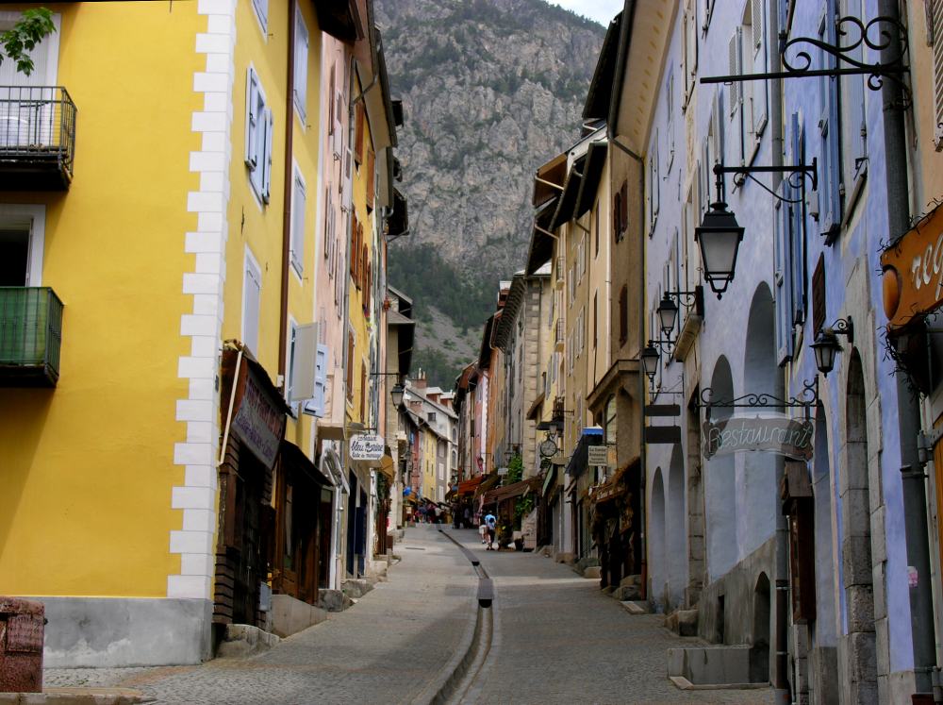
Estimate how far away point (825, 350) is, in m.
11.47
